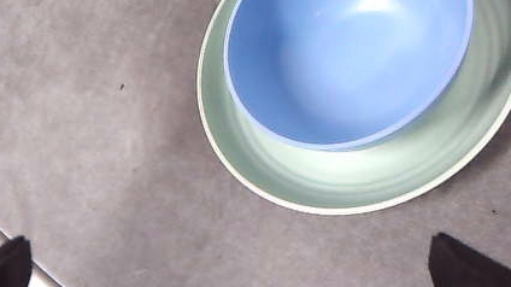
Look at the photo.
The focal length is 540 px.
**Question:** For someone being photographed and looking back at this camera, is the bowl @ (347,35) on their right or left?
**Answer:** Left

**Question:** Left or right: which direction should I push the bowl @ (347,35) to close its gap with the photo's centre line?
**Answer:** Left

